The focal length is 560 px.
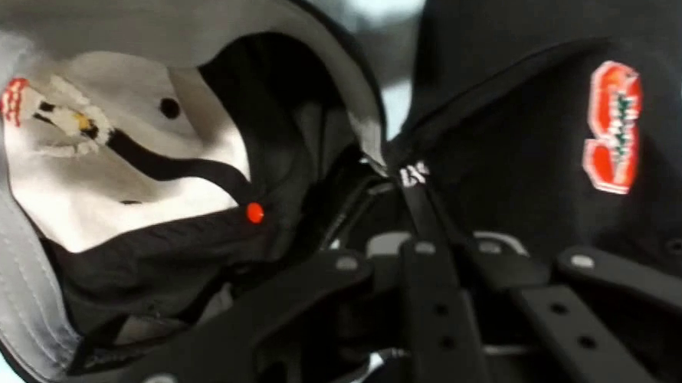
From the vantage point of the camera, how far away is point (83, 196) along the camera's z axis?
25.7 cm

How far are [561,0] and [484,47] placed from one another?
0.037 metres

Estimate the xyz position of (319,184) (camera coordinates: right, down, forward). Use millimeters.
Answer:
(-10, -4, 277)

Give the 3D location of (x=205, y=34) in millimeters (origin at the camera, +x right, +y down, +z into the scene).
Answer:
(-50, -59, 207)

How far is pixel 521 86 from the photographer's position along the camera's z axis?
0.796 ft

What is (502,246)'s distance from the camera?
132 millimetres

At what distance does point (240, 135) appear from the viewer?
261 mm

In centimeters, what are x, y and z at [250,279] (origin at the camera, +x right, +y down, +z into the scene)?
(-4.7, 4.5, 28.9)

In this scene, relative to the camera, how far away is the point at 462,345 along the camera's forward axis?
91mm

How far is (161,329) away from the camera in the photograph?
0.290 meters

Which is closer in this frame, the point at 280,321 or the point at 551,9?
the point at 280,321

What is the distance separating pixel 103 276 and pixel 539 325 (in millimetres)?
232

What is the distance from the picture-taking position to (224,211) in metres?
0.275

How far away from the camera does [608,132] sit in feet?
0.773

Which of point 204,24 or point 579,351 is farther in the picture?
point 204,24

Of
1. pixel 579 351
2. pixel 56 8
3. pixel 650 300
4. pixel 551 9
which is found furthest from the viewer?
pixel 551 9

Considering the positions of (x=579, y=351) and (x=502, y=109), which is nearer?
(x=579, y=351)

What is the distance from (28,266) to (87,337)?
0.163 feet

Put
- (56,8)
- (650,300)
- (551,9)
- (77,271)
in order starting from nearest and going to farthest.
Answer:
(650,300)
(56,8)
(551,9)
(77,271)

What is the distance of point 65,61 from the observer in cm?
22.3

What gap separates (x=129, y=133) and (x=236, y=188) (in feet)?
0.181

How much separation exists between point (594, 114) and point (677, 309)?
143 millimetres
